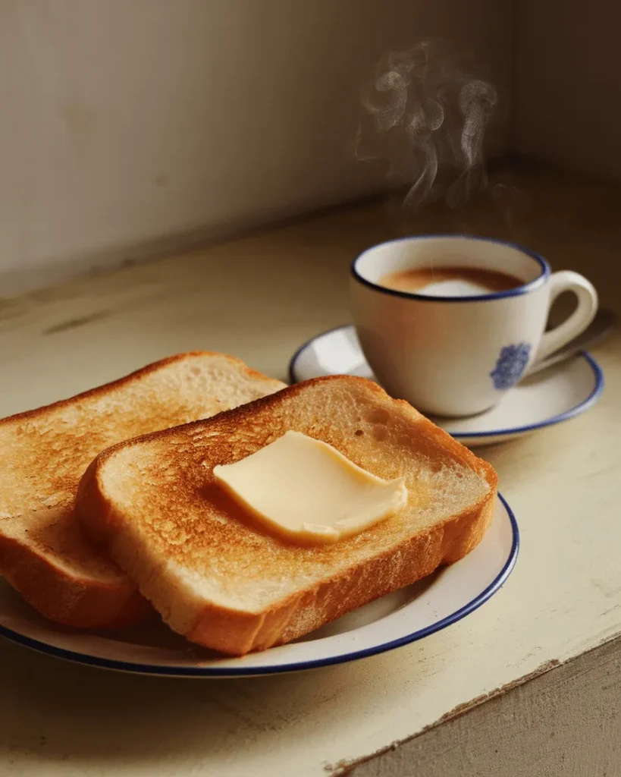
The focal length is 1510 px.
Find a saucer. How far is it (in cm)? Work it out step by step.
Position in the image: (489, 425)
Edge pixels: (291, 360), (594, 404)
Size in pixels = √((594 - 291)² + (404 - 360)²) = 306 px
Actual size ≈ 13.5 cm
Distance = focal length × actual size / size in pixels = 1510 × 13.5 / 306 = 66.6 cm
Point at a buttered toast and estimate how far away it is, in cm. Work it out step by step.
Position in the image: (256, 562)
Edge pixels: (98, 541), (495, 482)
Size in pixels = √((495 - 98)² + (541 - 482)²) = 401 px
Actual size ≈ 13.4 cm
Distance = focal length × actual size / size in pixels = 1510 × 13.4 / 401 = 50.5 cm
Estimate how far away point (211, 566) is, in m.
0.48
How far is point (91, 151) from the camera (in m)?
0.89
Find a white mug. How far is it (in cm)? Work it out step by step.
Position in the image: (460, 328)
Edge pixels: (358, 330), (595, 309)
Size in pixels = √((595 - 358)² + (330 - 309)²) = 238 px
Actual size ≈ 10.1 cm
Distance = focal length × actual size / size in pixels = 1510 × 10.1 / 238 = 64.1 cm
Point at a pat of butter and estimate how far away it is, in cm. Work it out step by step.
Position in the image: (309, 490)
Edge pixels: (214, 472), (403, 506)
Size in pixels = √((403 - 214)² + (506 - 472)²) = 192 px
Actual size ≈ 6.4 cm
Distance = focal length × actual size / size in pixels = 1510 × 6.4 / 192 = 50.3 cm
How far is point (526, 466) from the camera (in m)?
0.62
